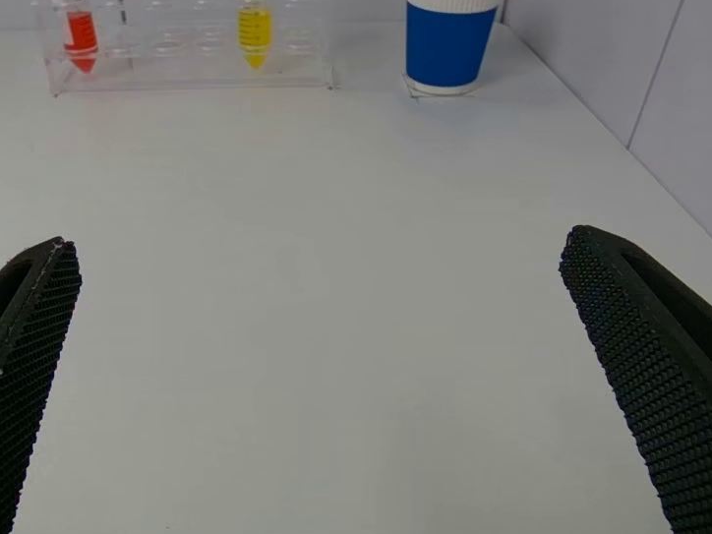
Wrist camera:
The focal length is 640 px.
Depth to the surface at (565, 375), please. 29.6 centimeters
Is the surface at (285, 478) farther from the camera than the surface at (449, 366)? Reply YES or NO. NO
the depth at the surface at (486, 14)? 49.9 centimeters
